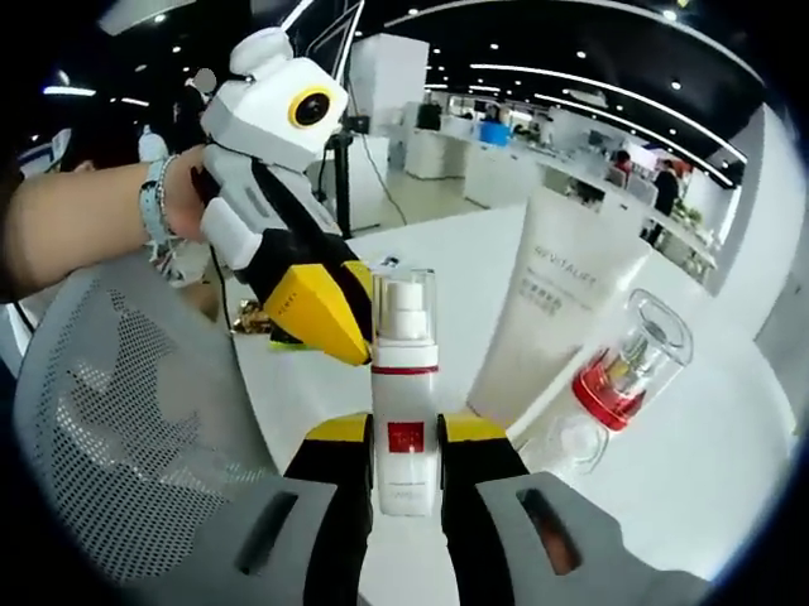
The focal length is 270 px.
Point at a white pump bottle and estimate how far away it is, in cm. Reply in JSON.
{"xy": [405, 417], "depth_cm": 10.4}
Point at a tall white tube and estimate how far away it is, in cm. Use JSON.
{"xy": [556, 296], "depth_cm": 10.7}
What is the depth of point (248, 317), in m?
0.276
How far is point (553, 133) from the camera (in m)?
3.945
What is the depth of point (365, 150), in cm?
166.6
